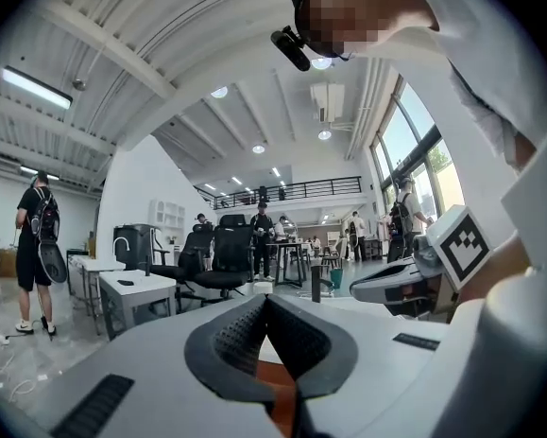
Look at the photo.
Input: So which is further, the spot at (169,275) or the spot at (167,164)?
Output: the spot at (167,164)
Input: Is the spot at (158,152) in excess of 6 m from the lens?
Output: no
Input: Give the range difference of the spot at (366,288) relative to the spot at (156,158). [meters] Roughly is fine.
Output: -2.9 m
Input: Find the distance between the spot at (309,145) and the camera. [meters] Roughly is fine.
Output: 6.8 m
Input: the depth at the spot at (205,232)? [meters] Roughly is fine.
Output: 2.0 m
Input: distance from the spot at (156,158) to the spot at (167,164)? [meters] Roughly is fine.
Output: 0.4 m
